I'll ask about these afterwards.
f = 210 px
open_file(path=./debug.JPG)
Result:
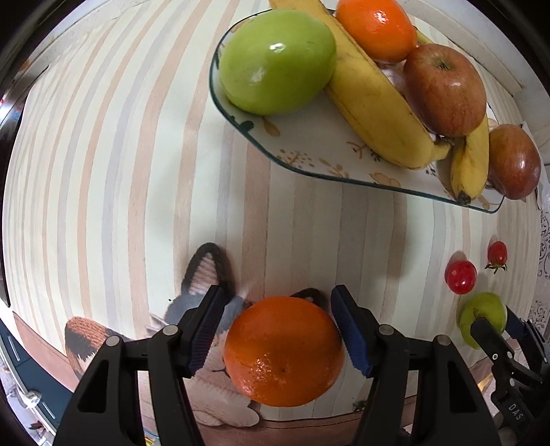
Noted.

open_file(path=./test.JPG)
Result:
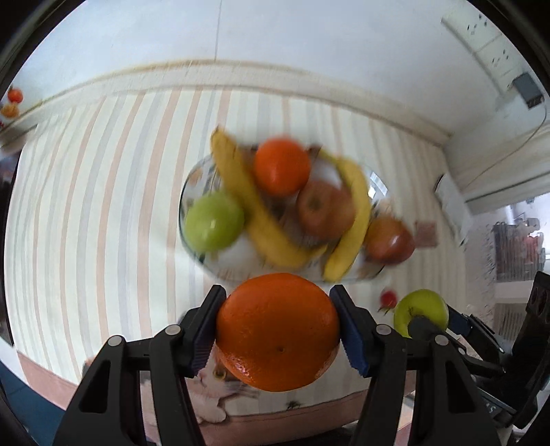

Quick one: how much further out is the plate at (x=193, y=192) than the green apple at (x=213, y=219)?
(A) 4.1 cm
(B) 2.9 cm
A
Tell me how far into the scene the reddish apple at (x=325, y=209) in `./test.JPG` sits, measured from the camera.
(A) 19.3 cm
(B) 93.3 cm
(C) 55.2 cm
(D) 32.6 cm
A
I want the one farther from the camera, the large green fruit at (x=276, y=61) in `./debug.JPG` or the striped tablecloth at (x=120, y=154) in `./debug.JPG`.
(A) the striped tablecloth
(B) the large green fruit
A
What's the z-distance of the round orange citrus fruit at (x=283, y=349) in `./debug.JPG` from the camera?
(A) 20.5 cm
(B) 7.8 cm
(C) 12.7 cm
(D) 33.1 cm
B
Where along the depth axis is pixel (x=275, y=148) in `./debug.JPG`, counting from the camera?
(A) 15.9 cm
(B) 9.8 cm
B
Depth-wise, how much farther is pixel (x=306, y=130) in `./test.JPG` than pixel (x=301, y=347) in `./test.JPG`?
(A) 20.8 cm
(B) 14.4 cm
A
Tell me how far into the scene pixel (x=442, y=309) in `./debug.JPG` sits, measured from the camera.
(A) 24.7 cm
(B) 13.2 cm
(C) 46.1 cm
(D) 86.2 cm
B
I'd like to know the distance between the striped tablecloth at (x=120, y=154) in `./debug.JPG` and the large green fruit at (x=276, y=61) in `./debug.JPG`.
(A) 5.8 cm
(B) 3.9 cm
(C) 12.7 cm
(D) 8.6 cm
C
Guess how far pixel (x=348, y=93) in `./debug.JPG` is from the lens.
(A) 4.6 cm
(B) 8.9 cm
B
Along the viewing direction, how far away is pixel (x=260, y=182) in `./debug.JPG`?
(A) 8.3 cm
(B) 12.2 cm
B
